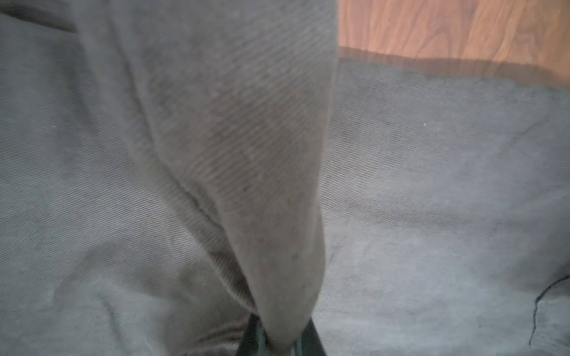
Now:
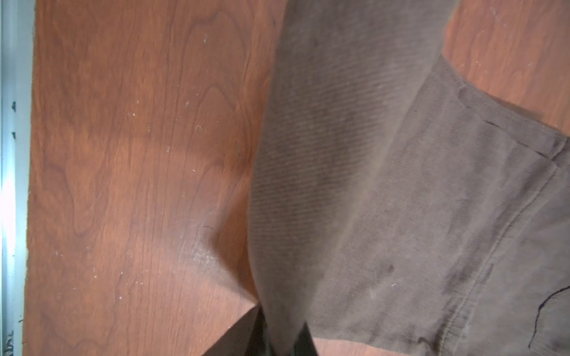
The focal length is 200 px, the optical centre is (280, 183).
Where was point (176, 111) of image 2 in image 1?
out of view
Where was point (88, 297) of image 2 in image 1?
out of view
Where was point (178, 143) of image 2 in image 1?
out of view
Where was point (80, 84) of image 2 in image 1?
out of view
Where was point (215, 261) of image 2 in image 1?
out of view
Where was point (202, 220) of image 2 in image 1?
out of view
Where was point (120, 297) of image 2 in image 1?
out of view
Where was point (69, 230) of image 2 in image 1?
out of view
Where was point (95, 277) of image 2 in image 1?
out of view
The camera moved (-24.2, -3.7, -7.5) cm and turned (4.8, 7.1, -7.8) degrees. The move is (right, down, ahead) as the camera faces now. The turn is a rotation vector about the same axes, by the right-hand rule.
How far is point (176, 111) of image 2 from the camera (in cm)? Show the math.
Same point in image 1: out of view, so can't triangulate
Estimated depth ≈ 14.5 cm
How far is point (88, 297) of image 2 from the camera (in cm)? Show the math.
Same point in image 1: out of view, so can't triangulate
Estimated depth ≈ 16.4 cm
